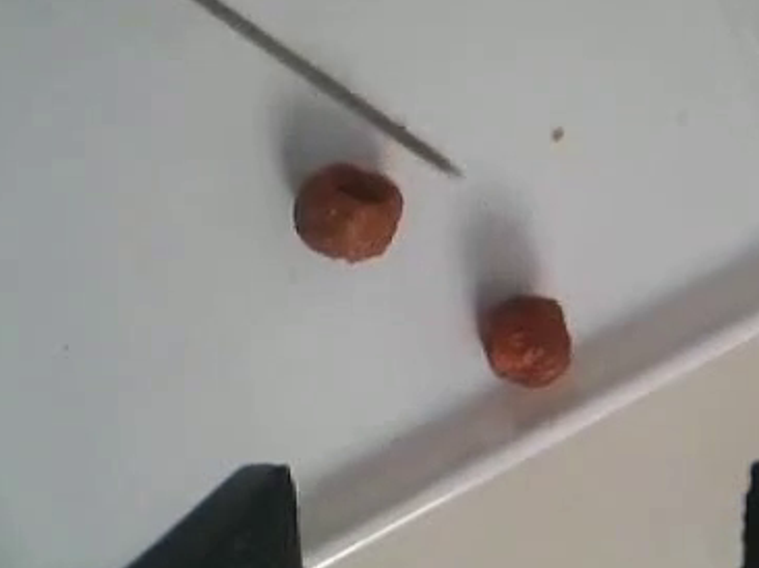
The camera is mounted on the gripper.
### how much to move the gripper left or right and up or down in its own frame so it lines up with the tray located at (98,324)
left 102 mm, down 32 mm

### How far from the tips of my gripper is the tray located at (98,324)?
170 mm

